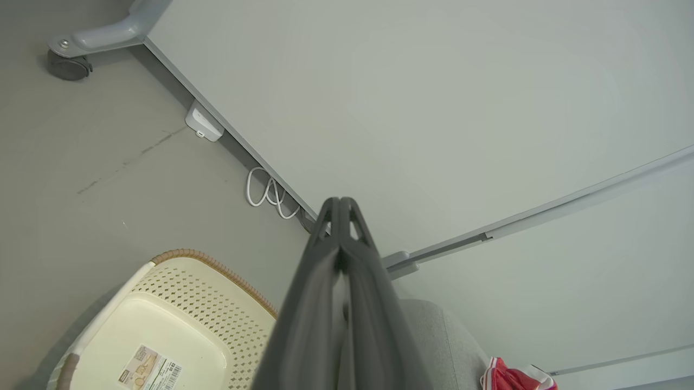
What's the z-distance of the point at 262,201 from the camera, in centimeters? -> About 76.8 centimeters.
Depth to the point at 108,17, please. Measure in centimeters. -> About 60.2 centimeters.
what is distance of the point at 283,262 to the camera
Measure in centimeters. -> About 74.0 centimeters.
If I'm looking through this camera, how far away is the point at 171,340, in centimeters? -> About 43.0 centimeters.
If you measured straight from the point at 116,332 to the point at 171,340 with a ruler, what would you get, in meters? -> About 0.085 meters.
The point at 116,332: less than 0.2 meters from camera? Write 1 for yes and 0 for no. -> 0
